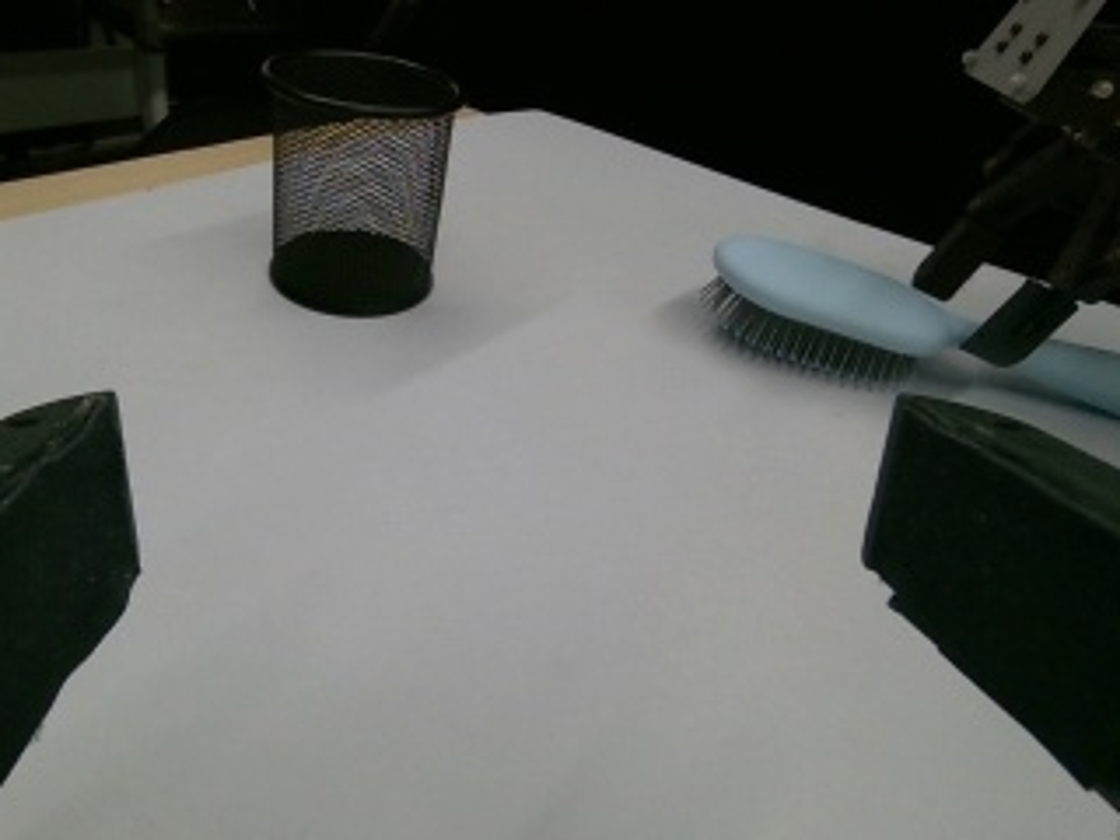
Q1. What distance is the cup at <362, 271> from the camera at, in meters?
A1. 0.349 m

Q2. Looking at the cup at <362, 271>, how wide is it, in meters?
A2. 0.075 m

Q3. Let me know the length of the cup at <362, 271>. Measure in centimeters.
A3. 12.8 cm

